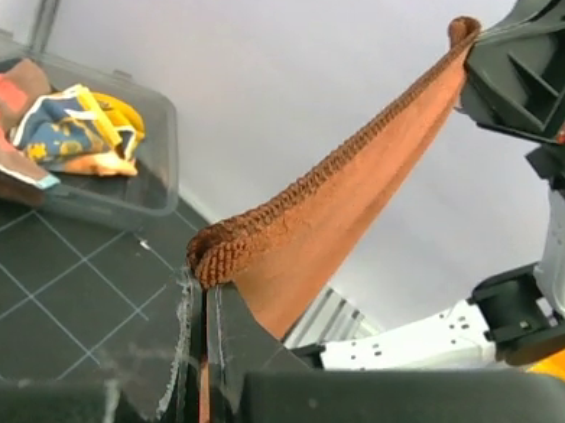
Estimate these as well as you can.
Measured from the camera, the spot at <133, 55> is 1.011 metres away.
The range from the camera to the spot at <432, 311> is 0.996 metres.
The segment joining the spot at <494, 251> and the spot at <432, 311> has a length of 0.158 metres.
In this image, the depth of the spot at <6, 400> is roughly 0.031 metres.
The actual distance between the spot at <6, 400> and the spot at <502, 38> is close to 0.343 metres.
Looking through the camera, the spot at <133, 358> is about 0.083 metres away.
Between the spot at <133, 55> and the spot at <250, 108>, the distance is 0.247 metres.
